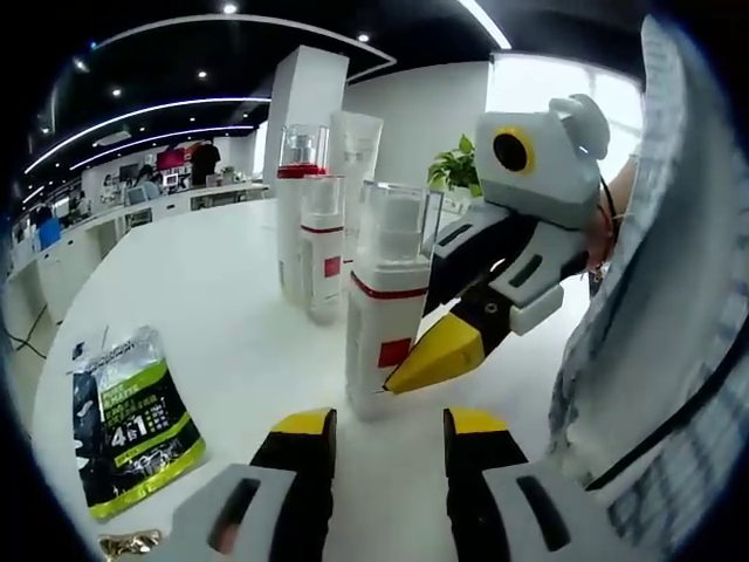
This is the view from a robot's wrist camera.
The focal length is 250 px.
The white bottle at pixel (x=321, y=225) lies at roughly 17 cm from the camera.
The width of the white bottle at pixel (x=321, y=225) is 3 cm.
